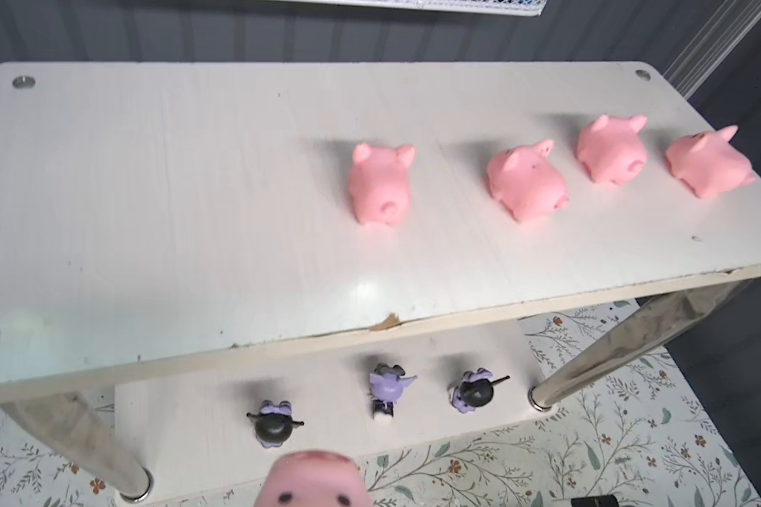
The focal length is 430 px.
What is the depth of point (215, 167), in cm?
23.8
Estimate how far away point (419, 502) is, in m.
0.504
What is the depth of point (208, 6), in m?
0.451
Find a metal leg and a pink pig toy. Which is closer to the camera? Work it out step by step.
Metal leg: at (671, 312), depth: about 35.3 cm
Pink pig toy: at (713, 169), depth: about 27.1 cm
Compare the depths: 27.1 < 35.3
Closer: pink pig toy
